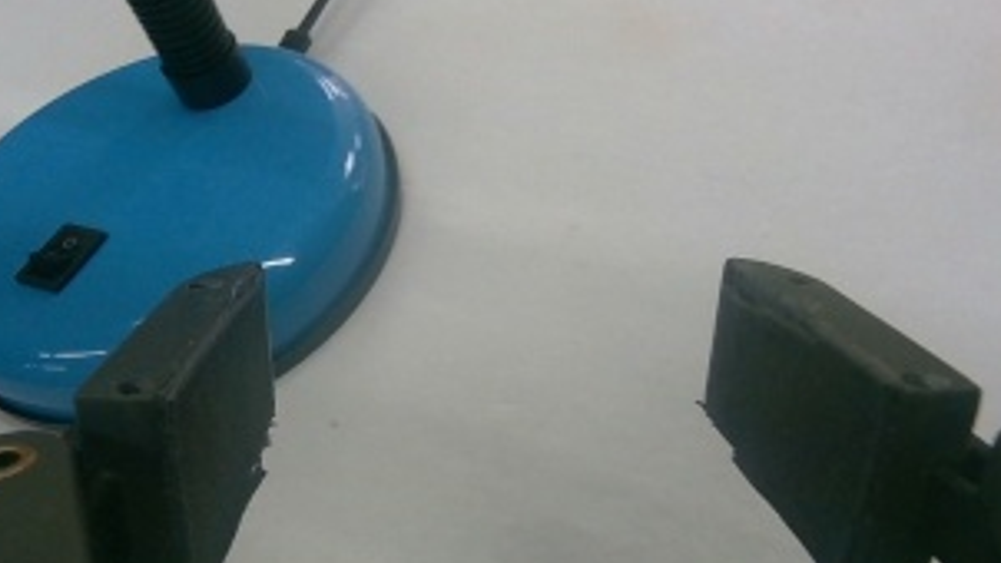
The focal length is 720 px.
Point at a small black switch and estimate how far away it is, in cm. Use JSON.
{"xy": [58, 259], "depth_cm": 18.7}
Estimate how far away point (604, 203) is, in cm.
20.3
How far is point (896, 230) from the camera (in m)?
0.180
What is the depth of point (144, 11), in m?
0.198
